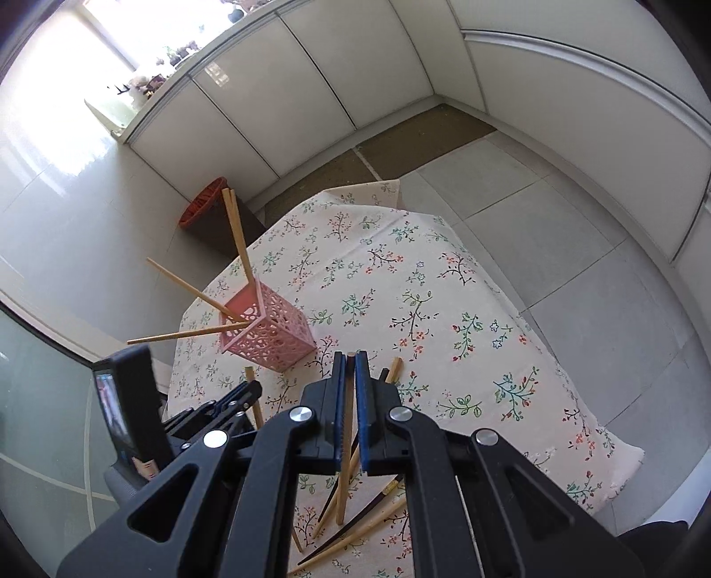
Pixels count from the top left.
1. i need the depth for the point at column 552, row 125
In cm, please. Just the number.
44.6
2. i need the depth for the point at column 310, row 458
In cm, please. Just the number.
6.7
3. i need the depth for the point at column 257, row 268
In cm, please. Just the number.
50.0
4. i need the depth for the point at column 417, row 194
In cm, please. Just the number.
79.1
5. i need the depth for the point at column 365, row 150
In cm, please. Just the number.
107.2
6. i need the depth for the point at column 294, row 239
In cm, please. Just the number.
48.6
